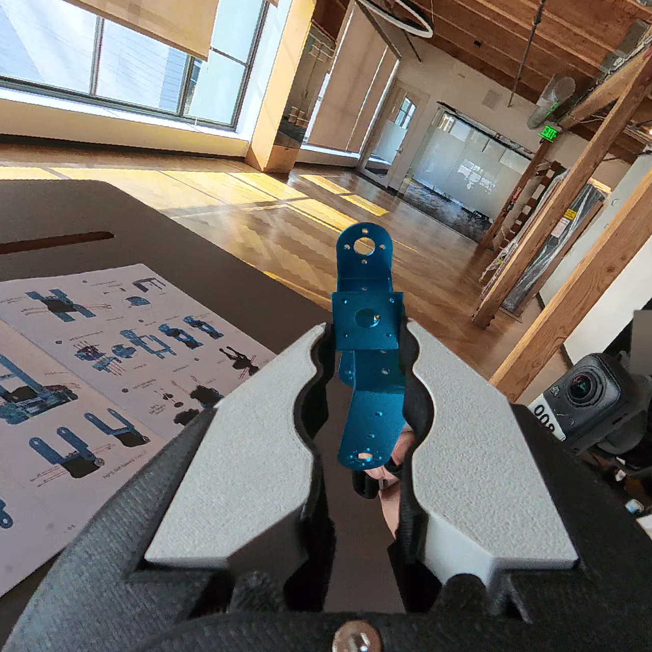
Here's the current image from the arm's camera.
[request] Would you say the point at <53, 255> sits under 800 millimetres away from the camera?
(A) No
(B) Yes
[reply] B
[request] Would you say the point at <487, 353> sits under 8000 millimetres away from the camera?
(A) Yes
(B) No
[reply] A
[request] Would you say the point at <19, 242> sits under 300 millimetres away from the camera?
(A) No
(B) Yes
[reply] A
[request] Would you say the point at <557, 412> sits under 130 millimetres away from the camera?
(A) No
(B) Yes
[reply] A
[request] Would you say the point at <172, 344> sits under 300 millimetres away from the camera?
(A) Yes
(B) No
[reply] B
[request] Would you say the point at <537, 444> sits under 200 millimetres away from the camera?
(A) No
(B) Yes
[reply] B
